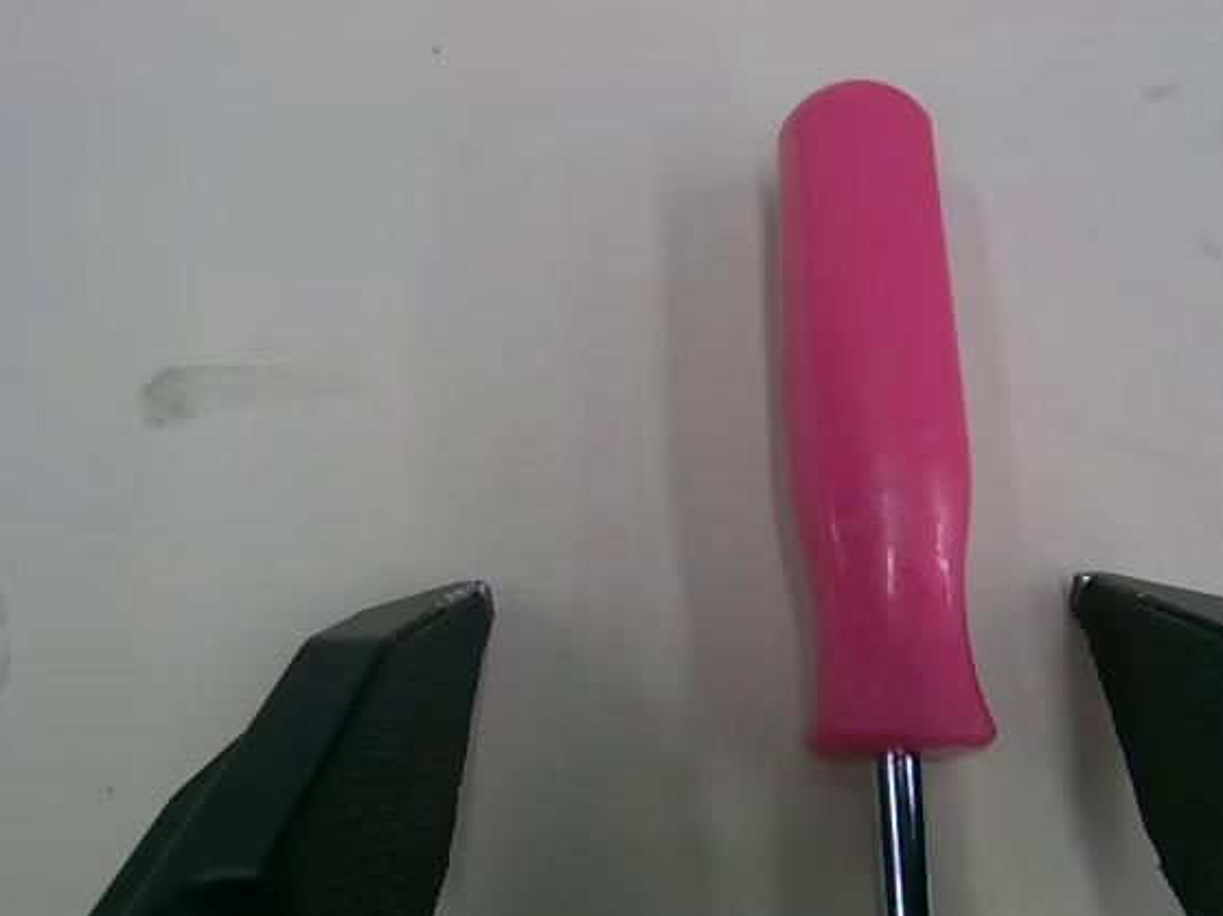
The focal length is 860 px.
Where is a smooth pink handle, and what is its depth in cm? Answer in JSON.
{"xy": [877, 426], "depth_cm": 9.4}
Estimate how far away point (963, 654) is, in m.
0.088
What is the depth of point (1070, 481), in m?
0.108
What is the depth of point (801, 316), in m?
0.102
